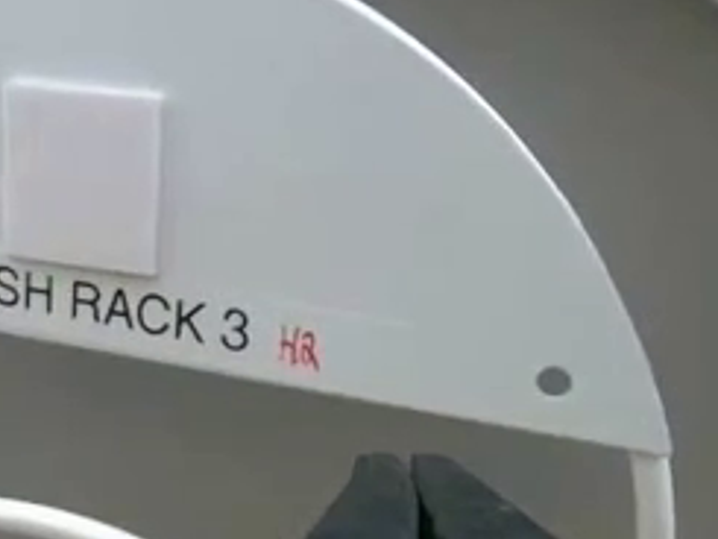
true distance point [666, 130] to point [48, 262] (cm)	9.8
the white end plate located at [147, 303] camera range (cm)	13.6
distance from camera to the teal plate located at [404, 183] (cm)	not in this picture
camera depth of point [696, 24] (cm)	15.0
